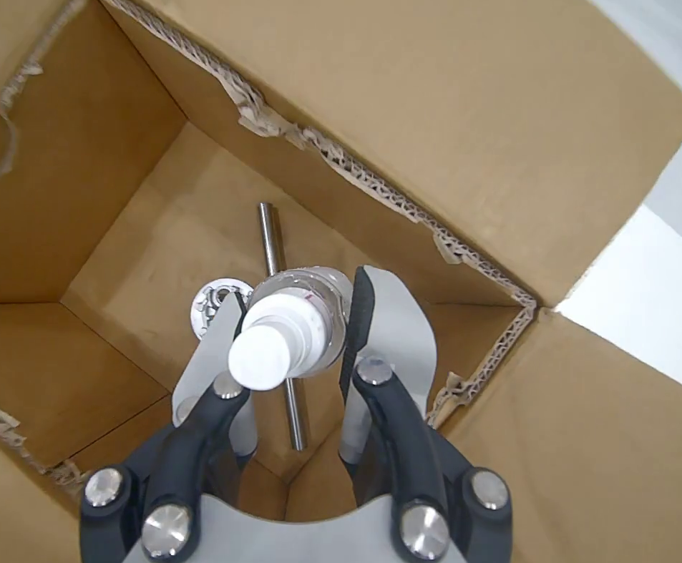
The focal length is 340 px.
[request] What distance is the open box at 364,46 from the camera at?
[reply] That's 16.9 cm.
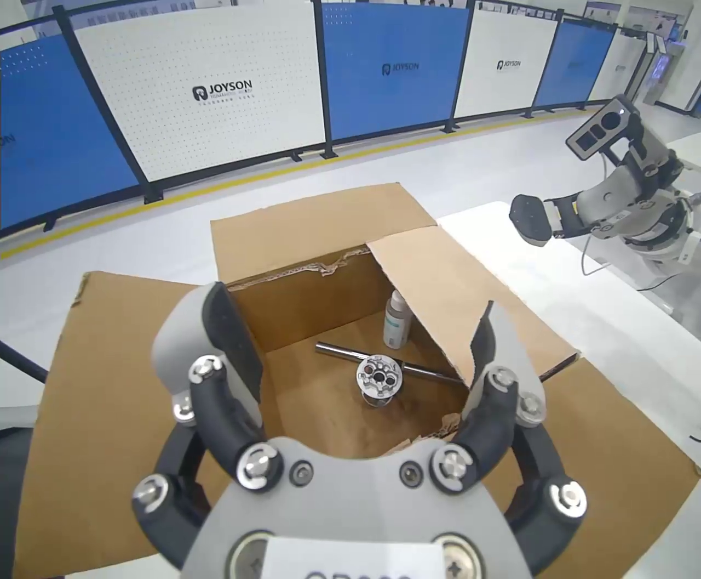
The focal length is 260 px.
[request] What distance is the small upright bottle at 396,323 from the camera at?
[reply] That's 36.7 cm.
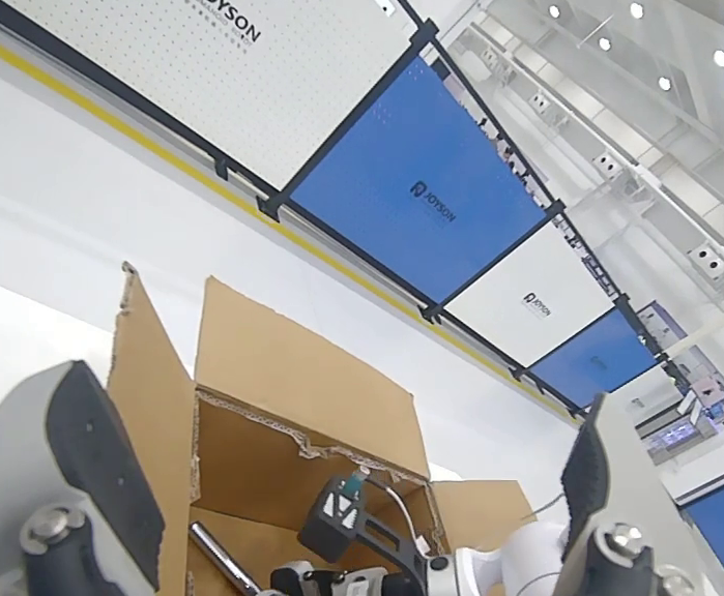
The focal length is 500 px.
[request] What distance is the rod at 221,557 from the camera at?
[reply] That's 44.4 cm.
